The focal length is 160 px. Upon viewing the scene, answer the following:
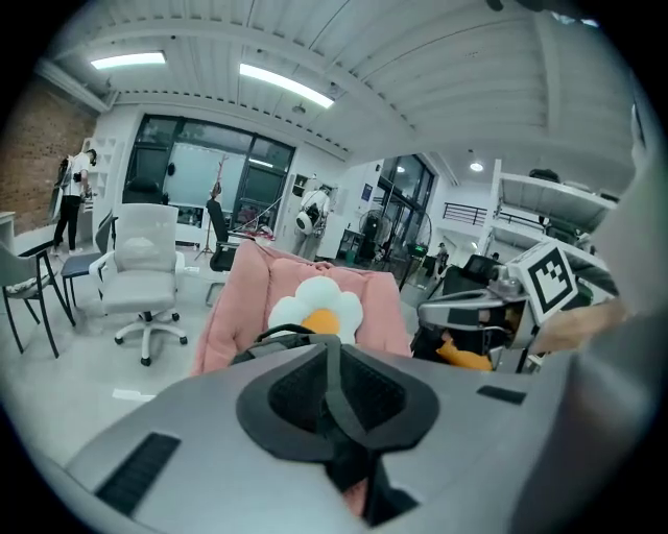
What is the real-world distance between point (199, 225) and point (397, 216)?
6.055m

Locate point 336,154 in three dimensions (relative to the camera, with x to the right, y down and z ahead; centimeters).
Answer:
(9.4, -269.1, 333.8)

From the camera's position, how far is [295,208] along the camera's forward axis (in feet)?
9.884

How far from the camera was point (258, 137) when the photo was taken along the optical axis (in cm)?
274.1

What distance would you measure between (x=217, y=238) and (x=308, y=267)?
44.23 inches

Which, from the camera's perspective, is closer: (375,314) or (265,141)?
(375,314)

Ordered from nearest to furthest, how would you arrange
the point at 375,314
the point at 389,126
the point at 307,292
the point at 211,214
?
the point at 307,292, the point at 375,314, the point at 211,214, the point at 389,126

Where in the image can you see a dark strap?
(343, 408)

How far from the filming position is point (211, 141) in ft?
7.498

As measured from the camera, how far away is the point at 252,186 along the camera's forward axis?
10.222 feet

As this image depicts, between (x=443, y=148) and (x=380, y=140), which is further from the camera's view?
(x=380, y=140)

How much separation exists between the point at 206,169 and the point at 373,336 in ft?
13.465

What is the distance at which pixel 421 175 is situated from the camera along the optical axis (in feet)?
18.148

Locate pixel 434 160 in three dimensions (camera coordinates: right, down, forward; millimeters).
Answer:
(4161, -4343, 5050)

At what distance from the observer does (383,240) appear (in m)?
4.853

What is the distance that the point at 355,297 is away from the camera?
0.573 metres

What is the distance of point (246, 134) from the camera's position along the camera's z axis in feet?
8.483

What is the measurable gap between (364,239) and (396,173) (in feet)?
9.391
